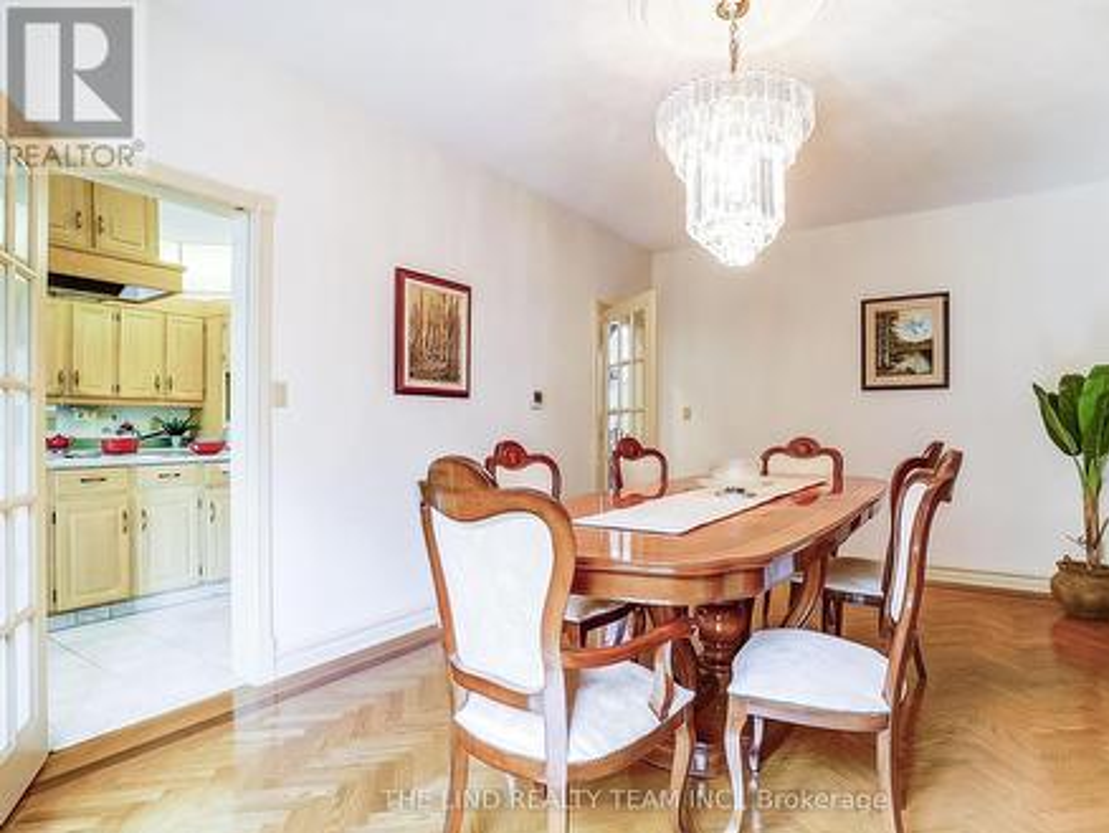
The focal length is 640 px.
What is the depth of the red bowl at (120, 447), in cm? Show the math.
Endpoints: (100, 446), (139, 444)
True size ≈ 23.3 cm
Size in the image = √((139 - 100)² + (446 - 444)²) = 39 px
Depth = focal length · true size / size in the image = 640 · 23.3 / 39 = 382.4 cm
